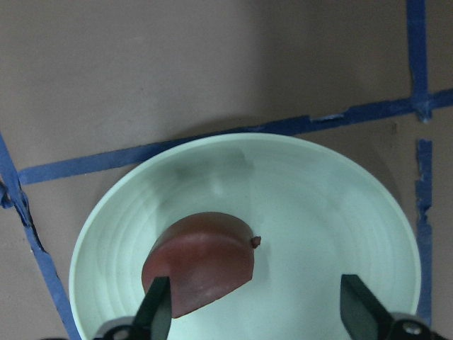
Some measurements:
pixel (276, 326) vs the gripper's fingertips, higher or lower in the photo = lower
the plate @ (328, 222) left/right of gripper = right
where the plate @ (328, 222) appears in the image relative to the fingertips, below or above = above
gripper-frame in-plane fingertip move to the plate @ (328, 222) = right 47 mm, up 22 mm
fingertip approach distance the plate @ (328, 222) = 41 mm
